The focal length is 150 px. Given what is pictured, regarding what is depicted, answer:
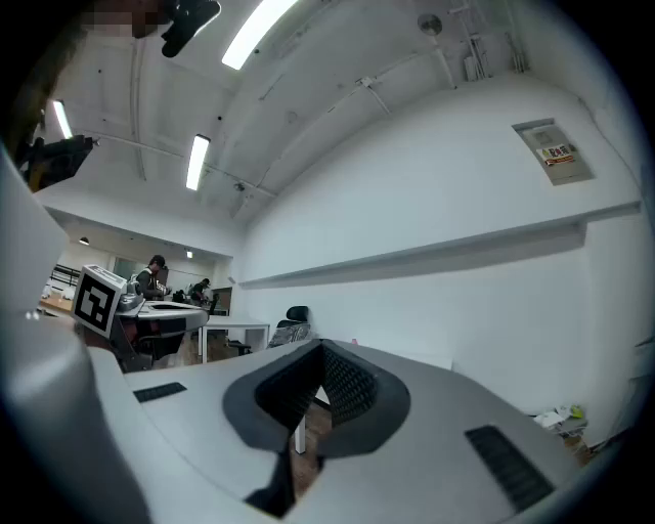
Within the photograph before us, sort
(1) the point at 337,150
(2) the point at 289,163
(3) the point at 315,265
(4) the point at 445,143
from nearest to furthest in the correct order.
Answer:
1. (4) the point at 445,143
2. (3) the point at 315,265
3. (1) the point at 337,150
4. (2) the point at 289,163

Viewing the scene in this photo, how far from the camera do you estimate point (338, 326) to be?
1.38 m

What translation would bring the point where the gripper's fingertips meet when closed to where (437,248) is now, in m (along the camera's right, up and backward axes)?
(0.751, 0.164, -0.776)

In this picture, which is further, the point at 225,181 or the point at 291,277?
the point at 225,181

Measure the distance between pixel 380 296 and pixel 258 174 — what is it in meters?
2.77

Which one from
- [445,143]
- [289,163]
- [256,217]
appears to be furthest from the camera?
[256,217]

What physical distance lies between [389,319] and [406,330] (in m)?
0.15

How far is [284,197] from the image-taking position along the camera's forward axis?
251.6cm

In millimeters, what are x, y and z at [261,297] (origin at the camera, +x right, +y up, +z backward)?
(-1137, -586, -2658)

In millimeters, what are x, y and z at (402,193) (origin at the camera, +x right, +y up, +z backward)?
(581, 527, -1017)

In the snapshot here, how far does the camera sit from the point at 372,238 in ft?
3.74

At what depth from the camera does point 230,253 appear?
3486mm

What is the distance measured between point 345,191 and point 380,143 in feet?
2.02

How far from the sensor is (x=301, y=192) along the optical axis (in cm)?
209.1

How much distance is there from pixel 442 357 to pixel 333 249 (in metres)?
1.19

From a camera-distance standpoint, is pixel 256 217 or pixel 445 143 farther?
pixel 256 217

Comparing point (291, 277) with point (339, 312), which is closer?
point (339, 312)

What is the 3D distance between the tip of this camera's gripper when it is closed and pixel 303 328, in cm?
153.2

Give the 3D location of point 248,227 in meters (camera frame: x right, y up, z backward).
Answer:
(-1.995, 0.978, -3.762)

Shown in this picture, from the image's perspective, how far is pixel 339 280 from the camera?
149.0cm

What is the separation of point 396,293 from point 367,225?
0.57 metres

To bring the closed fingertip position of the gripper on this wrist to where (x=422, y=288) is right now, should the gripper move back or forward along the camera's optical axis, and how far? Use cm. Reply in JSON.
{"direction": "forward", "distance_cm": 84.5}

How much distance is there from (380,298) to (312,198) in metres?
1.43

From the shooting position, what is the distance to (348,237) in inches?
51.44

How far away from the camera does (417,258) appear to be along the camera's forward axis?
3.332 feet

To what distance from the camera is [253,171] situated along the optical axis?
2.38 meters

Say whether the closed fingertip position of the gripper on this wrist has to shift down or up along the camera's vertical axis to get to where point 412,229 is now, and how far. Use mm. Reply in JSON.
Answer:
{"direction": "up", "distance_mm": 285}
